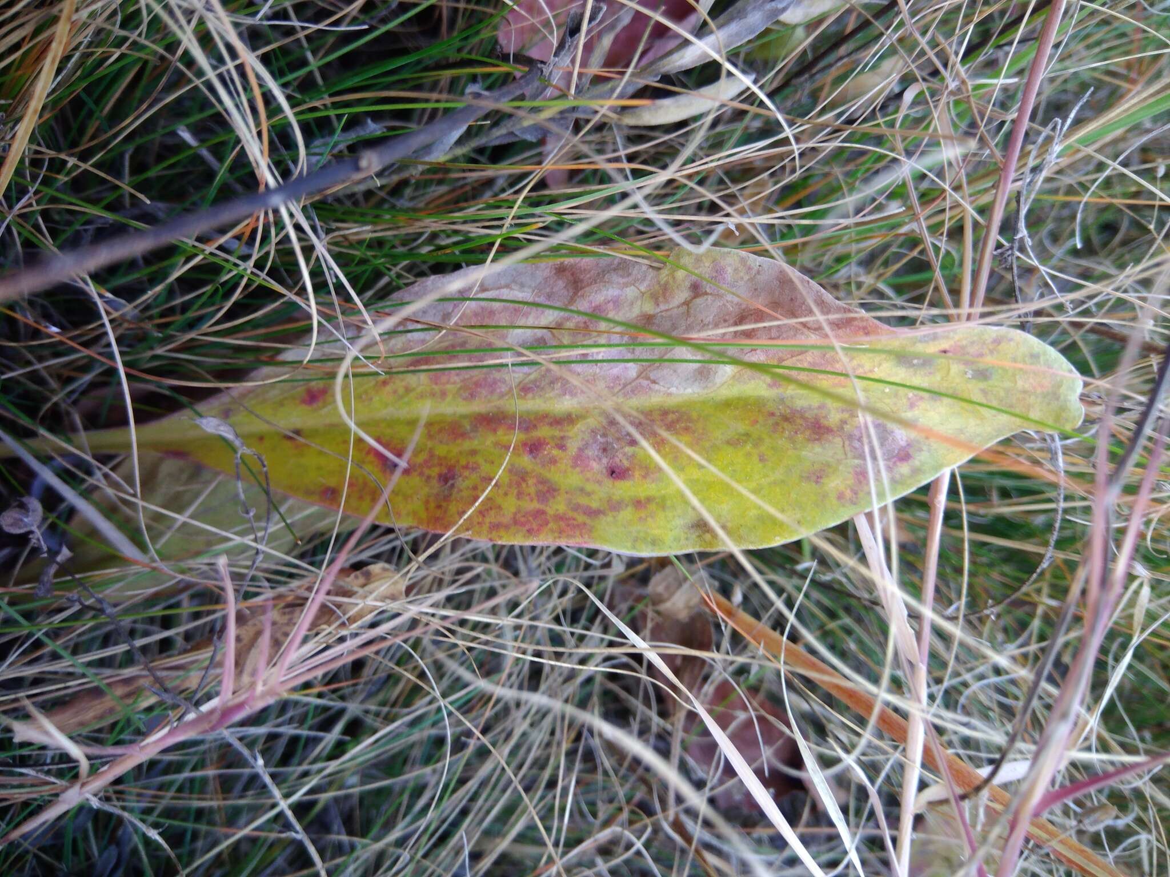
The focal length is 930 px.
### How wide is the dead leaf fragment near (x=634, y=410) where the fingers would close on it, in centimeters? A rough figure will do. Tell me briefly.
Width-wise, the dead leaf fragment near (x=634, y=410) comes in at 4 centimeters.

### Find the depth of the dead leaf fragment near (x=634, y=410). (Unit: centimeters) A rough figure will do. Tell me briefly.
In camera coordinates, the dead leaf fragment near (x=634, y=410) has a depth of 11 centimeters.

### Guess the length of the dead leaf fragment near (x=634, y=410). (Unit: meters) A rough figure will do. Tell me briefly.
The estimate for the length of the dead leaf fragment near (x=634, y=410) is 0.12 meters.

